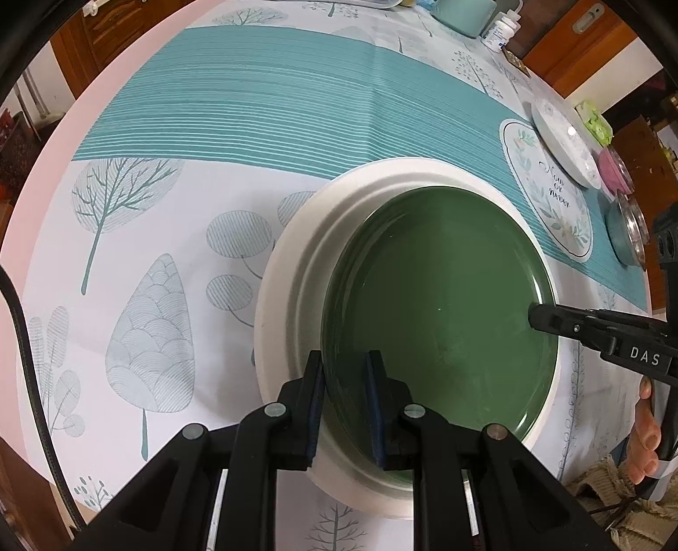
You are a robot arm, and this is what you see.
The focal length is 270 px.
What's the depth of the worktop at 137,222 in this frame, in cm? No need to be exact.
It's 13 cm away.

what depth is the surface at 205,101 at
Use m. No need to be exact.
Depth: 0.16 m.

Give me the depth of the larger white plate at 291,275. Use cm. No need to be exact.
That's 12 cm.

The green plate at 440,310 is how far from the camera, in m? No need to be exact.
The green plate at 440,310 sits about 0.14 m away.

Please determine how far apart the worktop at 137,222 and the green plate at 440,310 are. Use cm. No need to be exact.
Somewhere around 19 cm.

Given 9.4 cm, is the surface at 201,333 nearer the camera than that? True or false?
false

